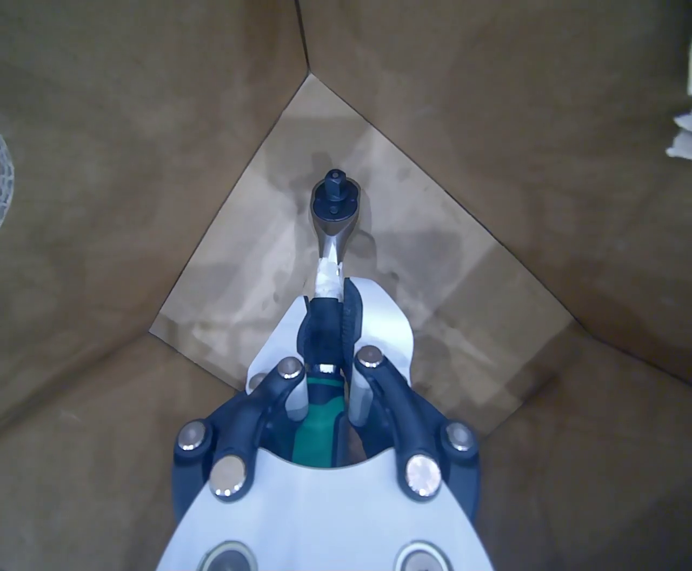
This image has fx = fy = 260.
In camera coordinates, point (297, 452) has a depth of 91 millimeters.
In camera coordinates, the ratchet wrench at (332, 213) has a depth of 144 millimeters.
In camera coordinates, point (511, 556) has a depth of 139 millimeters.
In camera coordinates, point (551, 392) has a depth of 204 millimeters.
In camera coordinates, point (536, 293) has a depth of 203 millimeters.
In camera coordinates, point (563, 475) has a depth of 153 millimeters.
